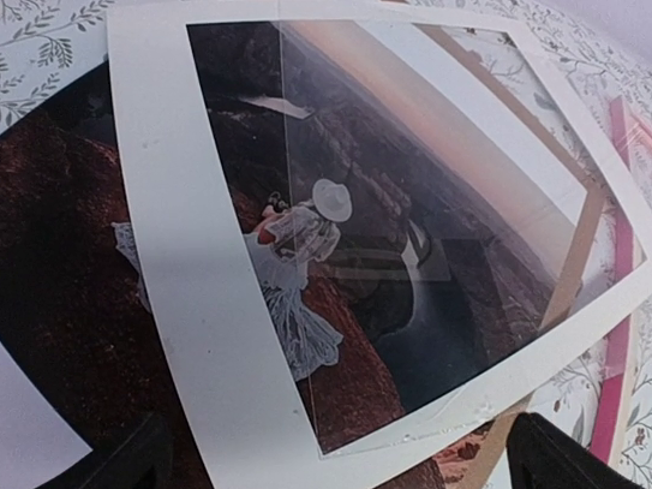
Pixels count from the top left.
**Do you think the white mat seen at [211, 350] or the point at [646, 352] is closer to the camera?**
It's the white mat seen at [211, 350].

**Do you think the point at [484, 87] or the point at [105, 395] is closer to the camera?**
It's the point at [105, 395].

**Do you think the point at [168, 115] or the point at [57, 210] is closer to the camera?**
It's the point at [57, 210].

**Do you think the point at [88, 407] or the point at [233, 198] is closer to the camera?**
It's the point at [88, 407].

